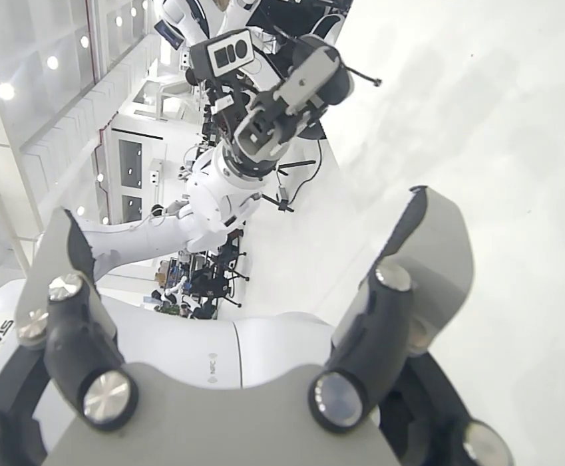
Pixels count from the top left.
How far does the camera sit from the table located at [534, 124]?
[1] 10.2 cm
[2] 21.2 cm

[2]

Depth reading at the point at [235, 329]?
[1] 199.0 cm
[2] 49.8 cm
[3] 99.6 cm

[2]

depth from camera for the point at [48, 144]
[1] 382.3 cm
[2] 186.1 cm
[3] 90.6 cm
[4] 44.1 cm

[1]

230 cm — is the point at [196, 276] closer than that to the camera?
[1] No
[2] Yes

[1]

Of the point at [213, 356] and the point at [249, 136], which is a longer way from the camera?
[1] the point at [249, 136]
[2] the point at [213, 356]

[2]

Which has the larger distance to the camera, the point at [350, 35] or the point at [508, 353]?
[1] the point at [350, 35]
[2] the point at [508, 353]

[1]

